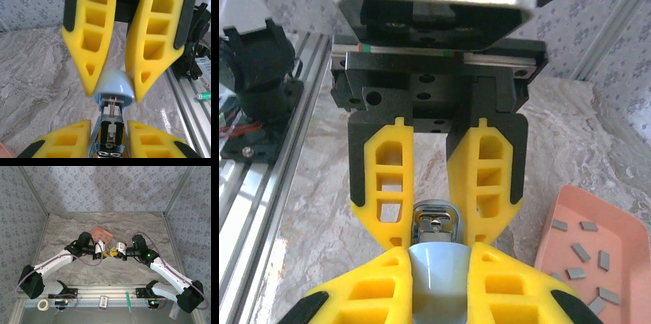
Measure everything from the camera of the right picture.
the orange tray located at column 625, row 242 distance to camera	15.4 inches
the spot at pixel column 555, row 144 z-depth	20.8 inches
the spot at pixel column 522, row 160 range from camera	4.5 inches
